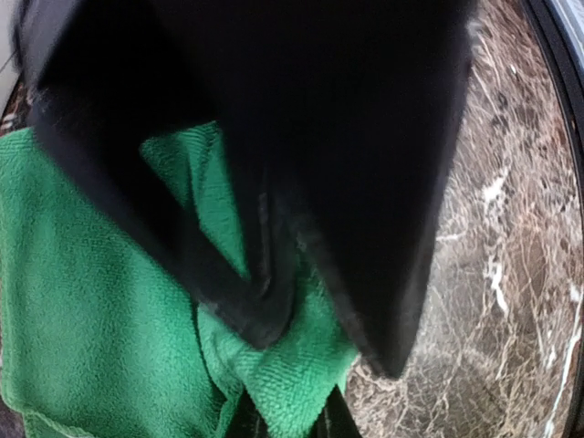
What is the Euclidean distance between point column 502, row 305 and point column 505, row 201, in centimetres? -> 5.3 cm
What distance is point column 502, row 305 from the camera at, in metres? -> 0.126 m
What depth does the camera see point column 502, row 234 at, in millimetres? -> 130 mm
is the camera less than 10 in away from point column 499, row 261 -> Yes
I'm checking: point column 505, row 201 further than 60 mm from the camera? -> Yes
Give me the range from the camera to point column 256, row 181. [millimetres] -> 80 mm
